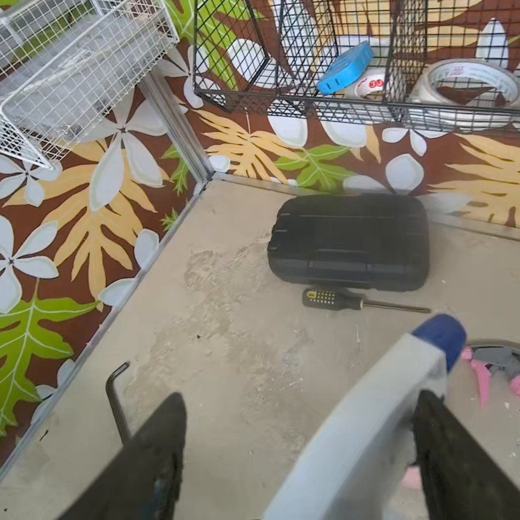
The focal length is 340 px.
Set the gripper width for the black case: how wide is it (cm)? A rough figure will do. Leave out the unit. 14
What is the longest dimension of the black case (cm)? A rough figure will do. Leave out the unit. 24
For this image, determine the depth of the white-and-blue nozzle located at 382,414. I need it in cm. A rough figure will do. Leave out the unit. 8
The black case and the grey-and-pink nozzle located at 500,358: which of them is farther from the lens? black case
